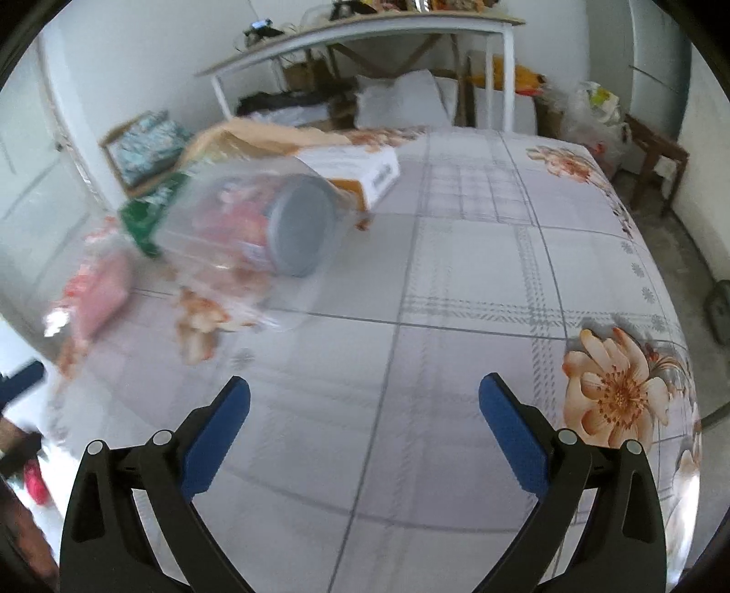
What depth does the camera see the spot at pixel (526, 425) at in cm? A rough figure will do. Digits only.
7
What depth does the camera see the spot at pixel (322, 238) at in cm? A rough figure will do. Digits only.
18
What depth does the camera see the spot at pixel (481, 122) at in cm? A rough figure will do. Digits only.
132
What depth does the camera see the spot at pixel (492, 100) at in cm? A rough figure will do. Digits only.
107
What depth does the camera see the spot at pixel (204, 244) at in cm? A rough figure will do. Digits only.
16
What depth does the camera see the spot at pixel (352, 105) at in cm? A rough figure will do. Digits only.
109
Can you tell how far the spot at pixel (475, 440) is from the camera in cm? A rough figure will do. Digits only.
11
